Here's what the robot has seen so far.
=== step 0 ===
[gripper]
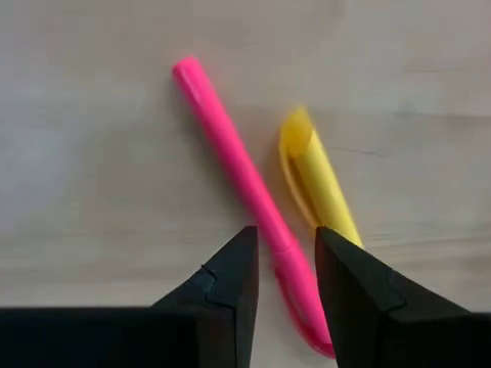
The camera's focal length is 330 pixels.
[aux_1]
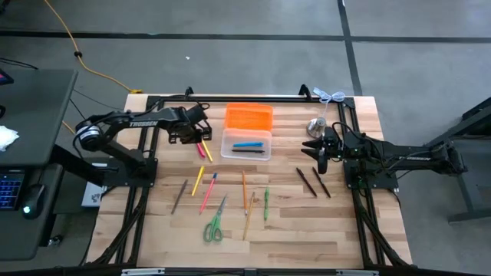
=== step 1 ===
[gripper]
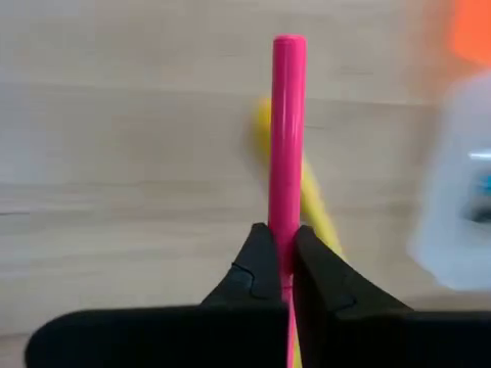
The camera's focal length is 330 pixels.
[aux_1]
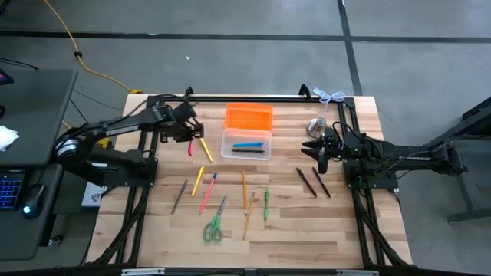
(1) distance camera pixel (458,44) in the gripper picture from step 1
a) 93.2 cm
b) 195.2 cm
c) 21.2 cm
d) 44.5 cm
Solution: c
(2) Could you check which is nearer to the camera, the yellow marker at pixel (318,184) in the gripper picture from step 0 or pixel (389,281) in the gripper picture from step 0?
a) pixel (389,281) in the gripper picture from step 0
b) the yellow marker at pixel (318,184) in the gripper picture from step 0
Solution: a
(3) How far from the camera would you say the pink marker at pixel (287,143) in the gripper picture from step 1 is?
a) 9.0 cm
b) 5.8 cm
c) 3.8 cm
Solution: a
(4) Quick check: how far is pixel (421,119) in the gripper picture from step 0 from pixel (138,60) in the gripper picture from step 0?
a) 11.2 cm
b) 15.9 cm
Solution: a
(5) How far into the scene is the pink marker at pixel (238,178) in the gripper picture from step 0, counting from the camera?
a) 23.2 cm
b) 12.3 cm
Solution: b
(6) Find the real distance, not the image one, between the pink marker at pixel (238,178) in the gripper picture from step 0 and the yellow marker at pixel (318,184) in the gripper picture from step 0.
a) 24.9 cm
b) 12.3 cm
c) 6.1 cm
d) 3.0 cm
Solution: d
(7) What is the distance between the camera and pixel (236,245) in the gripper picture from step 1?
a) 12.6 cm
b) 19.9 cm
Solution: b
